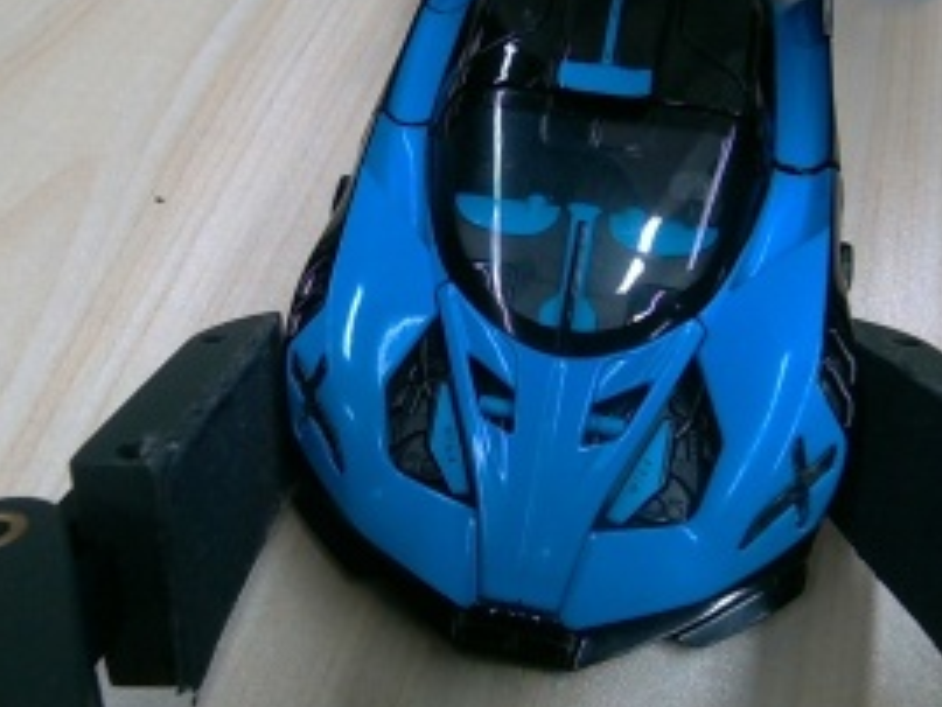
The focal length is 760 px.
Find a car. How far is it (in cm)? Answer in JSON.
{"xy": [569, 365], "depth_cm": 8.0}
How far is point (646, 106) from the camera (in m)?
0.088
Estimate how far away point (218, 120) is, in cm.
14.0
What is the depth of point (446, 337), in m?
0.083
